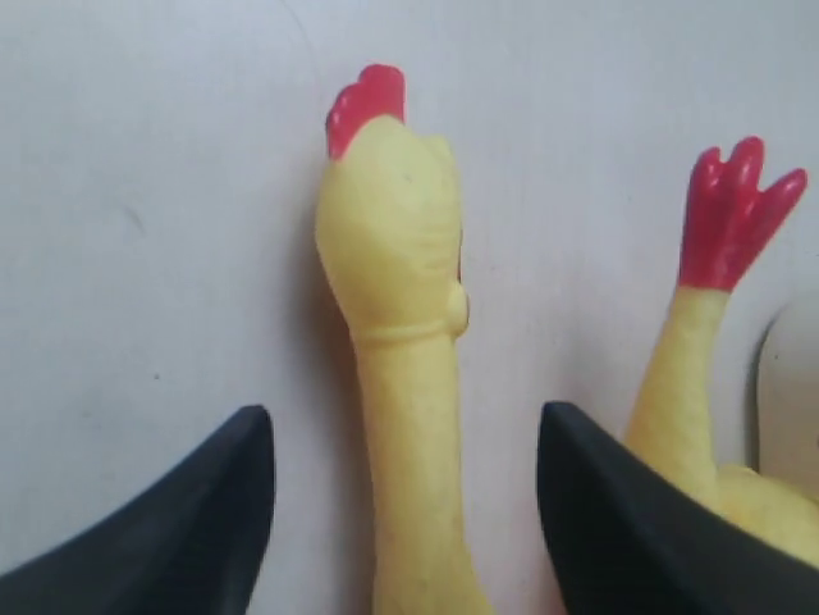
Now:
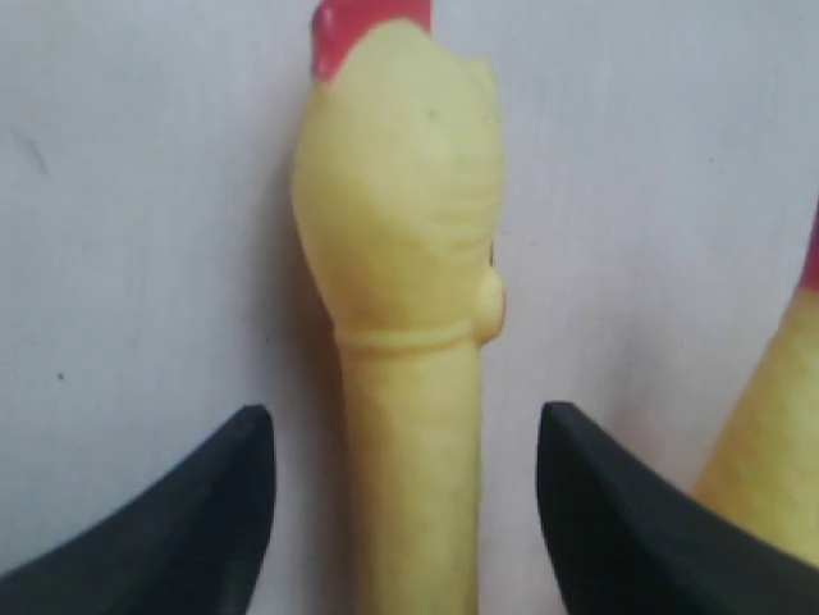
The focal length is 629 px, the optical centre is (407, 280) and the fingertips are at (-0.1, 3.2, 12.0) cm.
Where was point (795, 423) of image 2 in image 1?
[681, 382]
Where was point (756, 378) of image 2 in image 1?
[655, 355]
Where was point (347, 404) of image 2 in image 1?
[362, 384]
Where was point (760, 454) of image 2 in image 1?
[661, 407]
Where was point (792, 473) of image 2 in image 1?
[683, 418]
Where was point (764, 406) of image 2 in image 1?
[661, 373]
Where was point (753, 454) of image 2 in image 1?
[656, 408]
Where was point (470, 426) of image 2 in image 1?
[451, 396]
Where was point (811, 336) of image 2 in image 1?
[688, 319]
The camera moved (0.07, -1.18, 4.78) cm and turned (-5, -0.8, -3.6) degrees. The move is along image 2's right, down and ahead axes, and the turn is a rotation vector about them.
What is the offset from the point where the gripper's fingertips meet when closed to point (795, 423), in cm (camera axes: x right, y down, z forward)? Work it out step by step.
In image 1: (681, 382)
Lens distortion: small
Corrected for the turn = (681, 382) rotated by (5, 0.8, 3.6) degrees = (683, 344)
Parallax in x = 683 - 795 = -112 px
Pixels from centre = 683 - 407 = 276 px
Depth = (focal length × move right - pixels from centre × move ahead) / parallax = (629 × 0.07 - 276 × 4.78) / (-112) = (44.03 - 1319.28) / (-112) = -1275.25 / (-112) = 11.4 cm
Right of the camera = (x - centre x) × depth / focal length = (795 - 407) × 11.4 / 629 = 7.0 cm
Down from the camera = (y - centre y) × depth / focal length = (423 - 280) × 11.4 / 629 = 2.6 cm
Offset = (right, down, depth) - fingertips = (7.0, 2.6, 11.4) - (-0.1, 3.2, 12.0) = (7.1, -0.6, -0.6) cm
Between the fingers? no
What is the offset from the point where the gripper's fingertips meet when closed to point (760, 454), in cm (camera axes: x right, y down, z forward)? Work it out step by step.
In image 1: (661, 407)
Lens distortion: small
Corrected for the turn = (661, 407) rotated by (5, 0.8, 3.6) degrees = (661, 367)
Parallax in x = 661 - 760 = -99 px
Pixels from centre = 661 - 407 = 254 px
Depth = (focal length × move right - pixels from centre × move ahead) / parallax = (629 × 0.07 - 254 × 4.78) / (-99) = (44.03 - 1214.12) / (-99) = -1170.09 / (-99) = 11.8 cm
Right of the camera = (x - centre x) × depth / focal length = (760 - 407) × 11.8 / 629 = 6.6 cm
Down from the camera = (y - centre y) × depth / focal length = (454 - 280) × 11.8 / 629 = 3.3 cm
Offset = (right, down, depth) - fingertips = (6.6, 3.3, 11.8) - (-0.1, 3.2, 12.0) = (6.7, 0.1, -0.2) cm
Between the fingers? no
